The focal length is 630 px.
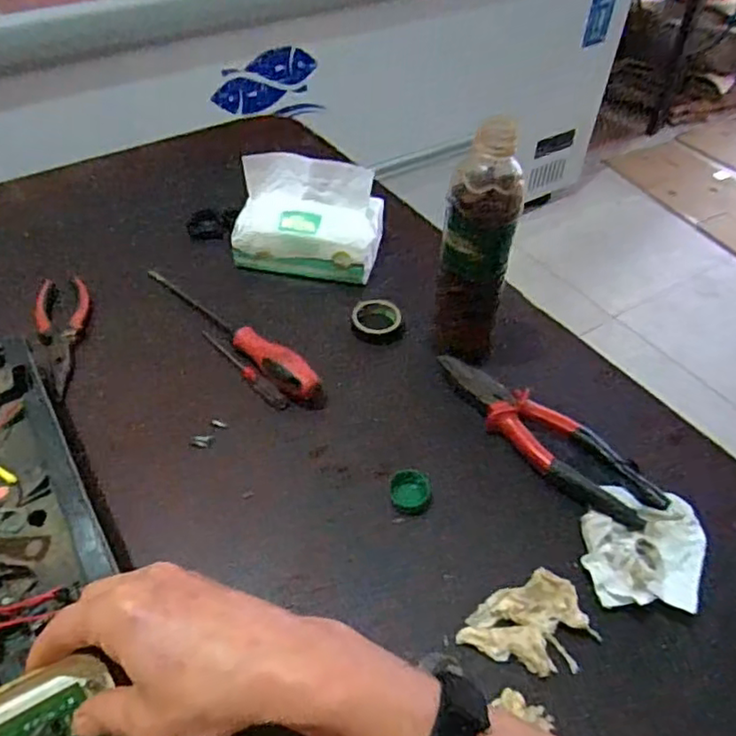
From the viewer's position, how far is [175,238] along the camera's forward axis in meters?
0.69

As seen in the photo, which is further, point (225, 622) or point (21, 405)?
point (21, 405)

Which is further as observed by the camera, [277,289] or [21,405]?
[277,289]

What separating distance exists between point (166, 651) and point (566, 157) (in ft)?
6.97

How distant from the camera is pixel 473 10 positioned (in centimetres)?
185.8

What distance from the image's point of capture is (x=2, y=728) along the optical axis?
0.33 metres

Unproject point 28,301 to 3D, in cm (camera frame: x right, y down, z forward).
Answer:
(-33.1, -6.4, 61.5)

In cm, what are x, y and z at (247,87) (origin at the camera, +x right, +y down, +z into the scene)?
(-25.1, -58.7, 132.0)

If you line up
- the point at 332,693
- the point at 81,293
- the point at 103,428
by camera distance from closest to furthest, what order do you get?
the point at 332,693 < the point at 103,428 < the point at 81,293

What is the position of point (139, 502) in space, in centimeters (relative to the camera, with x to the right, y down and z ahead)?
(-17.6, 10.4, 48.6)

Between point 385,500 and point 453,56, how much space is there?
179.9 centimetres

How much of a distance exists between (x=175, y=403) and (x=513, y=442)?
289 mm

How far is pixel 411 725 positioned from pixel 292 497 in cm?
23.2

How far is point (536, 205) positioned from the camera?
220.8 cm

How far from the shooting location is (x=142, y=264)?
0.66m

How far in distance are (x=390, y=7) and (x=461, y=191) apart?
1.71 m

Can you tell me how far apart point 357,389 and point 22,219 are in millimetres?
458

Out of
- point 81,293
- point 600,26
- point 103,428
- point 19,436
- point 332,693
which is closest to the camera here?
point 332,693

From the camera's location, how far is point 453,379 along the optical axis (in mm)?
556

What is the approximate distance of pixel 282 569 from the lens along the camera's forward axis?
1.503 ft

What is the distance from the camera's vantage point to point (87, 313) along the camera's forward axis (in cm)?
60.4

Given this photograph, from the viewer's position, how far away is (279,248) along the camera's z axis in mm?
644

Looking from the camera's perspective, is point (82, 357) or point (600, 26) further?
point (600, 26)
